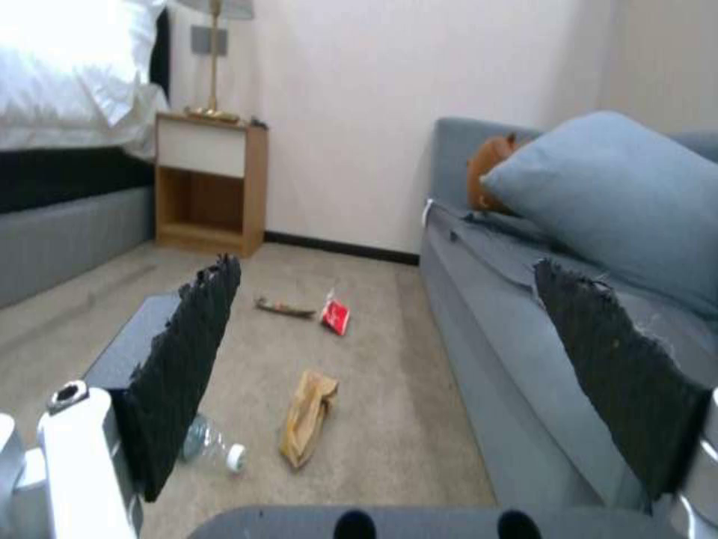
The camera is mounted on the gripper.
<question>Determine whether the nightstand is wider than 0.7 metres.
A: No B: Yes</question>
<answer>A</answer>
<question>How far away does the nightstand sit from the point where this was shot?
A: 2.84 metres B: 1.54 metres C: 0.84 metres D: 0.45 metres</question>
<answer>B</answer>
